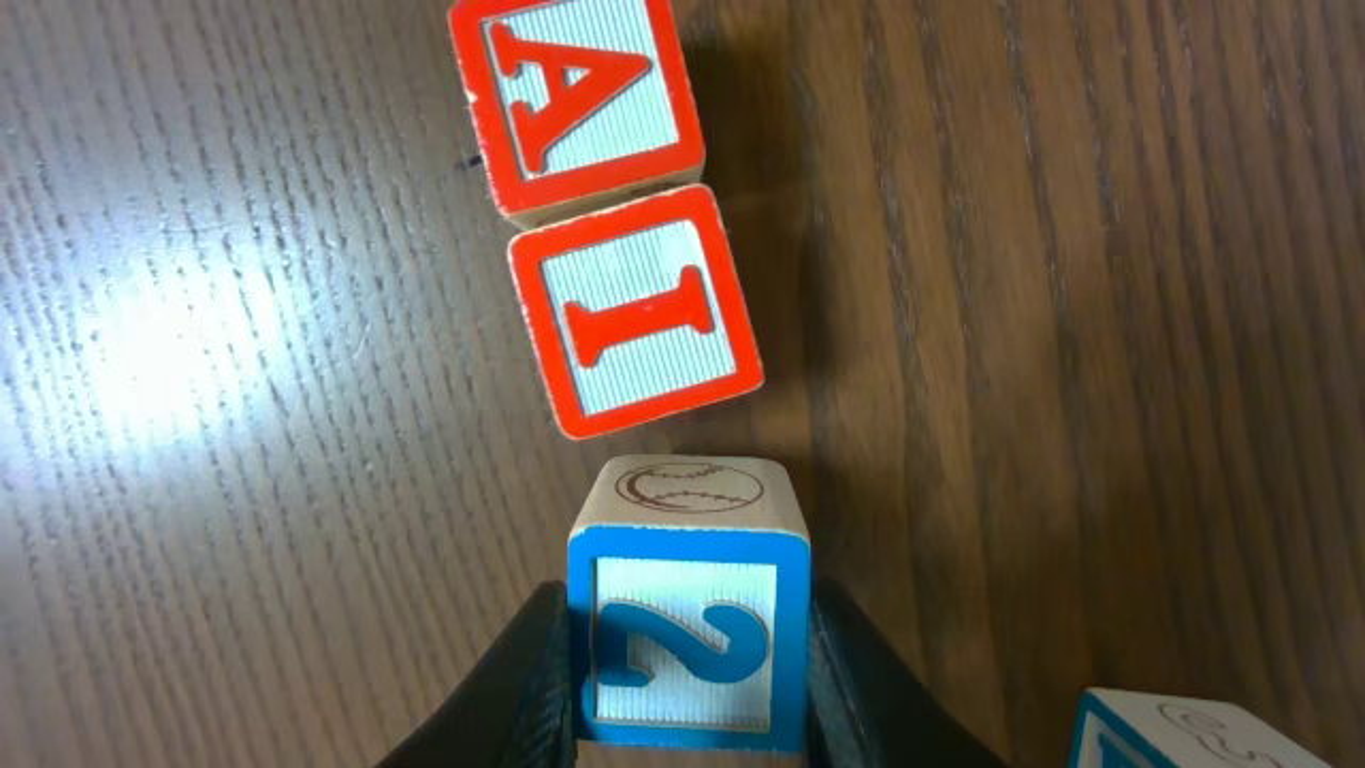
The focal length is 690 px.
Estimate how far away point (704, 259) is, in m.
0.090
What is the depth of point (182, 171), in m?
0.119
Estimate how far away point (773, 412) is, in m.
0.125
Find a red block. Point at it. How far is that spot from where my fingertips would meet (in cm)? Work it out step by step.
Where the fingertips would meet: at (674, 635), depth ≈ 9.5 cm
Red block: at (623, 274), depth ≈ 9.0 cm
Forward = object depth - fingertip depth = 9.0 - 9.5 = -0.5 cm
Right of the fingertips ≈ -0.7 cm
Down from the fingertips ≈ -4.9 cm
Straight-line distance = √(forward² + right² + down²) = √((-0.5)² + (-0.7)² + (-4.9)²) = 5.0 cm
